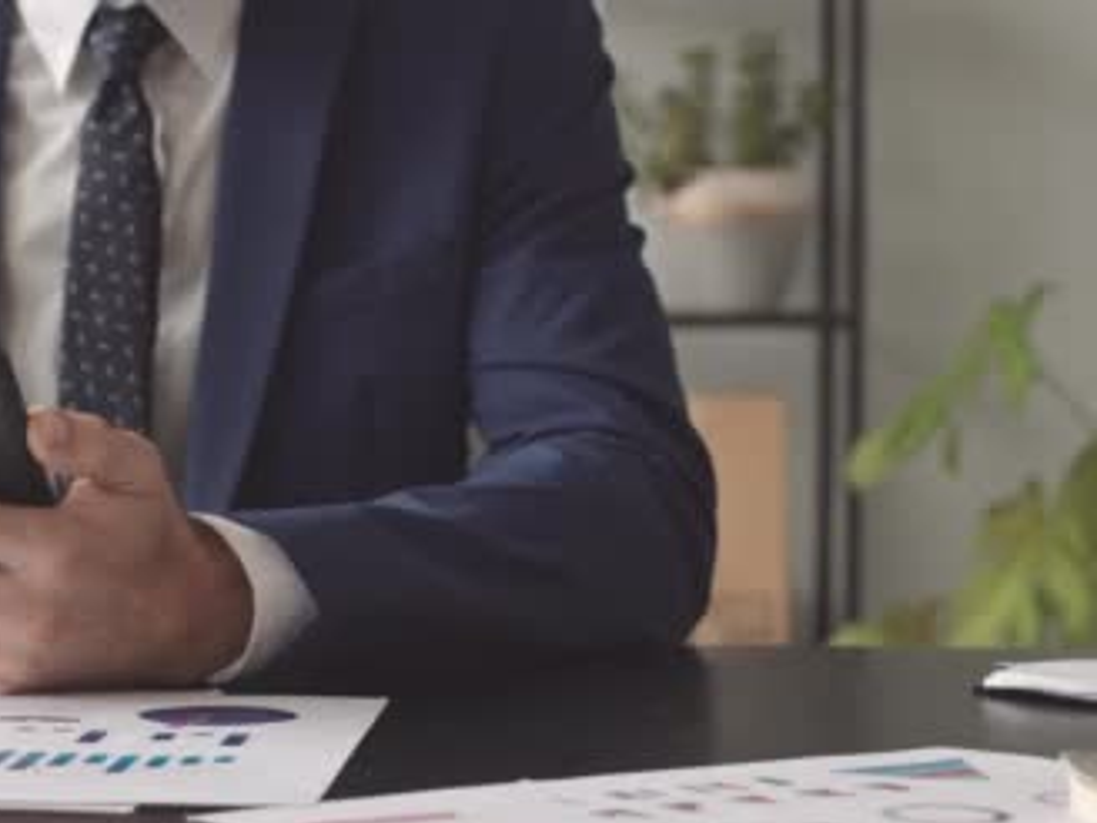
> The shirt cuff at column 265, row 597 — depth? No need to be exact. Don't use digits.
seven feet
